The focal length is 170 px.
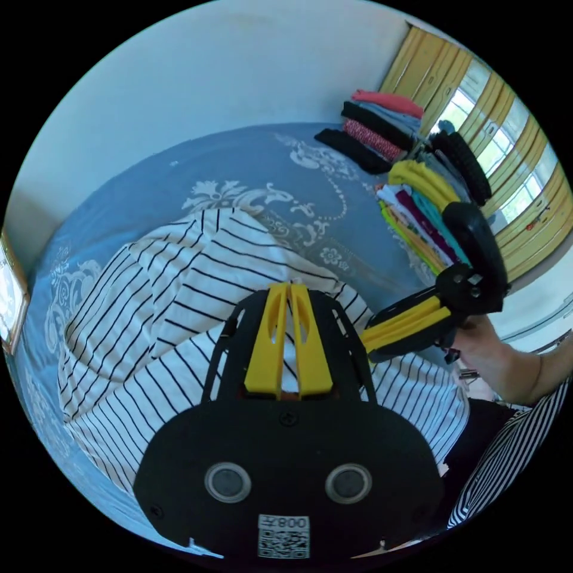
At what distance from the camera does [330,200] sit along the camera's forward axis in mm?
448

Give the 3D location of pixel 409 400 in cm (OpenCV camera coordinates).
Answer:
(26.4, 24.2, 26.3)

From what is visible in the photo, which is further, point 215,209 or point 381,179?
point 381,179

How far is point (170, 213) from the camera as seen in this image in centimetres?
30.5

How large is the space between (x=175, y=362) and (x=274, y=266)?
232 mm

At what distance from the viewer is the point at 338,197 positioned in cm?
46.5

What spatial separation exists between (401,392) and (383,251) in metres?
0.362

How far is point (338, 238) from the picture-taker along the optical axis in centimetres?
39.3

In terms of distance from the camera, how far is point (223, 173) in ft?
1.292

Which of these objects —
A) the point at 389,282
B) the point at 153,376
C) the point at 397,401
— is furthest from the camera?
the point at 389,282

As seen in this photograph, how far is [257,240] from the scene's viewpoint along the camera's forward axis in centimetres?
32.1

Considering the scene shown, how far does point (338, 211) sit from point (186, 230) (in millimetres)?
391

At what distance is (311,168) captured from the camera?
0.504 metres

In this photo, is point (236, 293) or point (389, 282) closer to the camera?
point (236, 293)

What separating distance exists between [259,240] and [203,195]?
0.690 ft

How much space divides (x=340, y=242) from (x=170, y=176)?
0.529 m

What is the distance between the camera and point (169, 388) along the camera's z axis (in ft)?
0.609

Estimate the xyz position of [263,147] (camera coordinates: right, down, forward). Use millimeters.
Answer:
(-105, -559, 505)

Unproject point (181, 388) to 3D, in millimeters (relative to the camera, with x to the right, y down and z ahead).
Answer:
(-163, 146, 191)

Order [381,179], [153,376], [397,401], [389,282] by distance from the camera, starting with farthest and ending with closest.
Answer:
[381,179]
[389,282]
[397,401]
[153,376]

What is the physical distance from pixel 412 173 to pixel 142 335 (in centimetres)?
77.8

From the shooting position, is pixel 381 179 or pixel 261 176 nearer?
pixel 261 176

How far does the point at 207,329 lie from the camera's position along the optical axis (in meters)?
0.237
